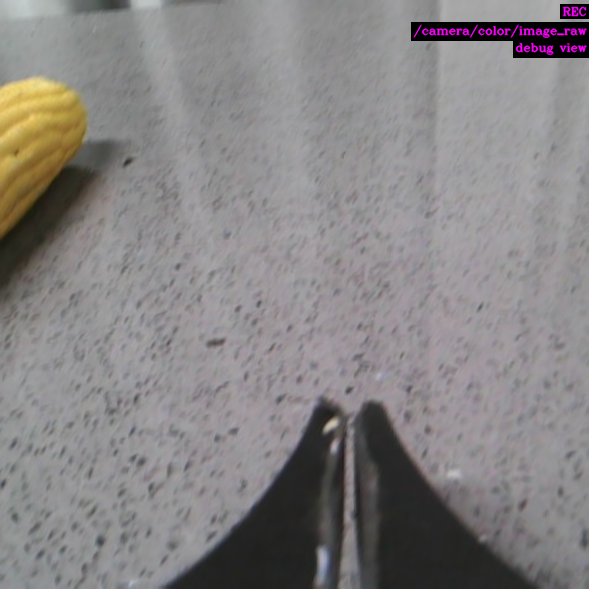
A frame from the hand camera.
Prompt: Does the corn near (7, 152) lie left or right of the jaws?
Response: Left.

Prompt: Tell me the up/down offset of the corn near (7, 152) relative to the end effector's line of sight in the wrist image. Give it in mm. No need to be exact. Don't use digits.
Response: Up: thirty-four millimetres.

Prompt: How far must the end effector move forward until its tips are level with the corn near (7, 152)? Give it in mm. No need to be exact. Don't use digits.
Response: One hundred fifty millimetres.

